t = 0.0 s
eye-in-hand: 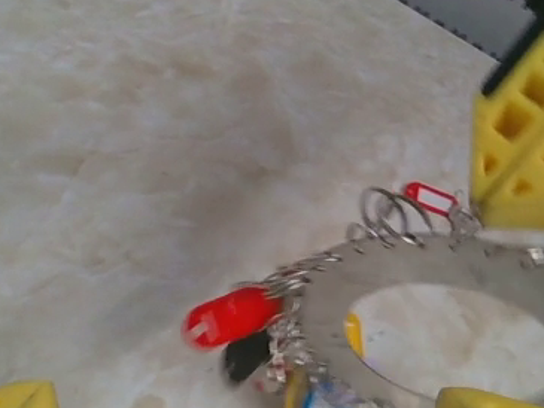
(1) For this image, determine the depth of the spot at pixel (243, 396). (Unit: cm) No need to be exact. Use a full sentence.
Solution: From the viewpoint of this photo, the spot at pixel (243, 396) is 33 cm away.
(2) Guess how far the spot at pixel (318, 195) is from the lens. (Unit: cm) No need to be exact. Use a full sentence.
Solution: Judging by eye, the spot at pixel (318, 195) is 46 cm from the camera.
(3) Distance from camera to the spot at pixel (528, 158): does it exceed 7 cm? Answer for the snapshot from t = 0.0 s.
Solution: yes
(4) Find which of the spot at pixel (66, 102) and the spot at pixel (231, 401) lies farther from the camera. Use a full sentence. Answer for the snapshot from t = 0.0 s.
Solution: Of the two, the spot at pixel (66, 102) and the spot at pixel (231, 401), the farther is the spot at pixel (66, 102).
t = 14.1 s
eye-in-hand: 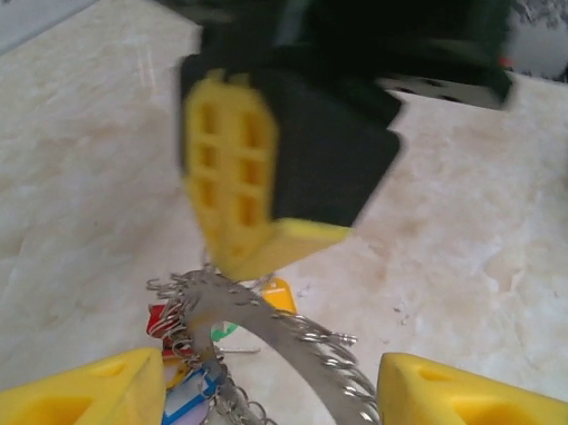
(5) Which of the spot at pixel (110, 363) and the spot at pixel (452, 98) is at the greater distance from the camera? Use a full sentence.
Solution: Measured from the camera, the farther of the spot at pixel (110, 363) and the spot at pixel (452, 98) is the spot at pixel (452, 98).
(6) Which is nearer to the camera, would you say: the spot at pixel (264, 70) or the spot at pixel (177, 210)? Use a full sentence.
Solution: Comparing the spot at pixel (264, 70) and the spot at pixel (177, 210), the smaller distance from the camera belongs to the spot at pixel (264, 70).
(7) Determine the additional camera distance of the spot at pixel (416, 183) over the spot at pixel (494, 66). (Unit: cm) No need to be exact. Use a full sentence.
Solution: The additional distance from the camera to the spot at pixel (416, 183), beyond the spot at pixel (494, 66), is 32 cm.
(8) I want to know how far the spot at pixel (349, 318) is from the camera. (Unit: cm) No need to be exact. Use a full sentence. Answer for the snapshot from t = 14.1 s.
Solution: Seen from the camera, the spot at pixel (349, 318) lies at a depth of 33 cm.
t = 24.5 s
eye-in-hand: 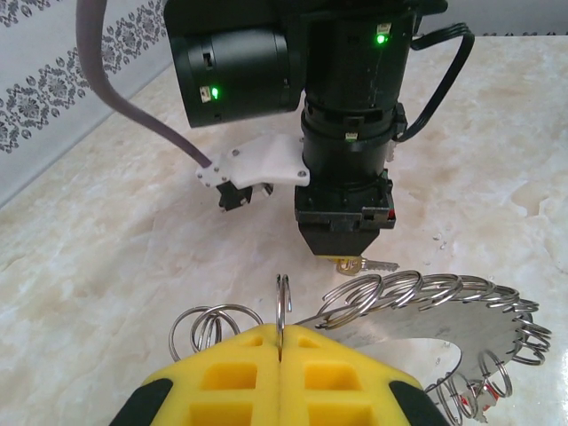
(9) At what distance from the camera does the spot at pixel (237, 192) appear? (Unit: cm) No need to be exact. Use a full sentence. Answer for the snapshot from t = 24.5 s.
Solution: Along the camera's viewing axis, the spot at pixel (237, 192) is 25 cm out.
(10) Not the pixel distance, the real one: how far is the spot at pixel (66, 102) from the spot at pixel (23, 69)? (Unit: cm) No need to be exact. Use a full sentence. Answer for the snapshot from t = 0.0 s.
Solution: The actual distance between the spot at pixel (66, 102) and the spot at pixel (23, 69) is close to 5 cm.
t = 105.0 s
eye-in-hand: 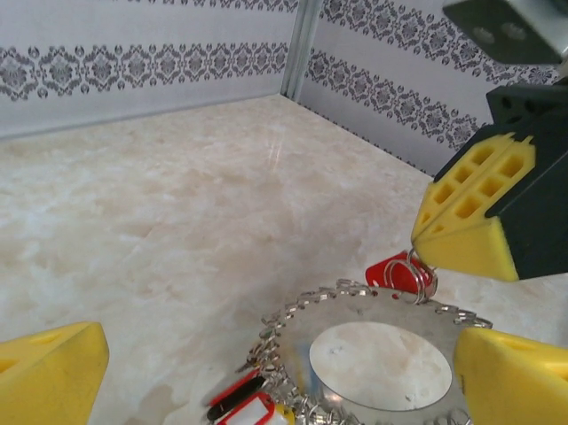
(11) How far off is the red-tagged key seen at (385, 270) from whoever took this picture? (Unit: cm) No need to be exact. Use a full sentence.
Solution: Relative to the camera, the red-tagged key seen at (385, 270) sits at a depth of 19 cm.
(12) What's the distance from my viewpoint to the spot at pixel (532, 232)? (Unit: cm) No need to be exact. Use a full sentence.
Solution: The spot at pixel (532, 232) lies at roughly 14 cm from the camera.
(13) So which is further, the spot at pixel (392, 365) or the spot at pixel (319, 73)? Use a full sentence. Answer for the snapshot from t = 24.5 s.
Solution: Seen from the camera, of the spot at pixel (392, 365) and the spot at pixel (319, 73) the further one is the spot at pixel (392, 365).
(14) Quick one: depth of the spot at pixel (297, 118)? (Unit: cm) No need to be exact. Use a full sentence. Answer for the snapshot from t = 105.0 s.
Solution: Judging by eye, the spot at pixel (297, 118) is 74 cm from the camera.
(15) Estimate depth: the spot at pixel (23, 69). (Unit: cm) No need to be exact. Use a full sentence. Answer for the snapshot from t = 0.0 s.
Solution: The spot at pixel (23, 69) sits 46 cm from the camera.
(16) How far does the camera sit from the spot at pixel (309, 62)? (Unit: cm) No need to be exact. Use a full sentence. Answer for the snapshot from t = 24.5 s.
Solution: The spot at pixel (309, 62) sits 17 cm from the camera.
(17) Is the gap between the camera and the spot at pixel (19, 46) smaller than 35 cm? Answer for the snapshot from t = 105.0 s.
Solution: no
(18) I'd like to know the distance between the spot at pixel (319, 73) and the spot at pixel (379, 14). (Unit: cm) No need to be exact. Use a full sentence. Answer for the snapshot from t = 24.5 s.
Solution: The actual distance between the spot at pixel (319, 73) and the spot at pixel (379, 14) is close to 4 cm.
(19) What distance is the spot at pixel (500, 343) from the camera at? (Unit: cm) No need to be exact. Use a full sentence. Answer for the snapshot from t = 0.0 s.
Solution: The z-distance from the camera to the spot at pixel (500, 343) is 41 cm.
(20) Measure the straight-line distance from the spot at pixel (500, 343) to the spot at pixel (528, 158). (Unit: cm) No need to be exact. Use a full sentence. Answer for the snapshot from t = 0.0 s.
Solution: The 3D distance between the spot at pixel (500, 343) and the spot at pixel (528, 158) comes to 27 cm.
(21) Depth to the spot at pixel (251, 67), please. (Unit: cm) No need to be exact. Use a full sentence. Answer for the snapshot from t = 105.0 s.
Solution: The distance between the camera and the spot at pixel (251, 67) comes out to 77 cm.
